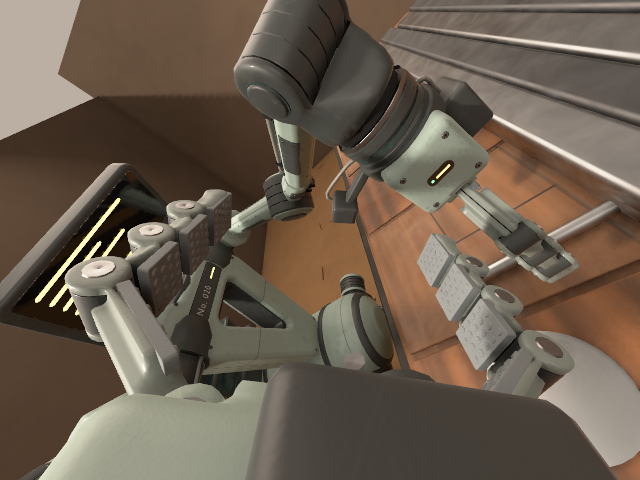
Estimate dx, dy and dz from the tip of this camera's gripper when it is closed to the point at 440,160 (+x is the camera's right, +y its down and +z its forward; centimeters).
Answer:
(6.8, -4.3, 0.6)

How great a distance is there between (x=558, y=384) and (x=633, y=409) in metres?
0.040

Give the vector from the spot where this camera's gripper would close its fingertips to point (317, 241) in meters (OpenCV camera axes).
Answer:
(-0.028, 0.019, 2.002)

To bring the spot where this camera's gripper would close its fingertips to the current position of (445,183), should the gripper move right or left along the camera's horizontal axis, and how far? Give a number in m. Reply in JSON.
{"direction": "right", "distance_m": 0.077}

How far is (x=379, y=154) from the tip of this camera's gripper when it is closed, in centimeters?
6.1

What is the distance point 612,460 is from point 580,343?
8.0 cm

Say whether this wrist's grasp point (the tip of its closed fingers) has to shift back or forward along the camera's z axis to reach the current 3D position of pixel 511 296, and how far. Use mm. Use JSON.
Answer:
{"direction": "back", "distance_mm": 46}

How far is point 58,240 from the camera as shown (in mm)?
325

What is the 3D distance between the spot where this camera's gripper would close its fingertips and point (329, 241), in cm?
187.4

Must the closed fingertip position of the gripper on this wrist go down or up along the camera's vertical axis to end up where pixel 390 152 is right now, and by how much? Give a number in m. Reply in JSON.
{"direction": "up", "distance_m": 0.050}

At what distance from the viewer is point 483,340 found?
0.315 feet

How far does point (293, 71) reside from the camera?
128mm

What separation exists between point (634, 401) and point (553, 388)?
0.146 ft

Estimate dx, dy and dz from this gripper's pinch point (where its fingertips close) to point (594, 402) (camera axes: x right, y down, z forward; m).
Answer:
(0.209, 0.134, 0.047)

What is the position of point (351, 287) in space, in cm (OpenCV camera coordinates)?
(10.8, 16.3, 86.1)

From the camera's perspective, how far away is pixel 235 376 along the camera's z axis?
75.6 cm

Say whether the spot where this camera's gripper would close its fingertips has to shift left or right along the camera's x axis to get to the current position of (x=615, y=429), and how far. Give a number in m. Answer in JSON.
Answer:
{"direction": "right", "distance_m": 0.211}

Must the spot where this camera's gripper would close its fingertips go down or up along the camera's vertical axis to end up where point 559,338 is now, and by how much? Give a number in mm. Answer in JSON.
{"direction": "down", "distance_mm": 96}

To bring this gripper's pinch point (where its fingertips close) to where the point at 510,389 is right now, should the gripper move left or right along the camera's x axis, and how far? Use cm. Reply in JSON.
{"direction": "right", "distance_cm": 4.5}

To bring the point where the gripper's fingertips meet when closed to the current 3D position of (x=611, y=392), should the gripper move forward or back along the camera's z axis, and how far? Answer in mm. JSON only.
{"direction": "forward", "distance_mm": 44}
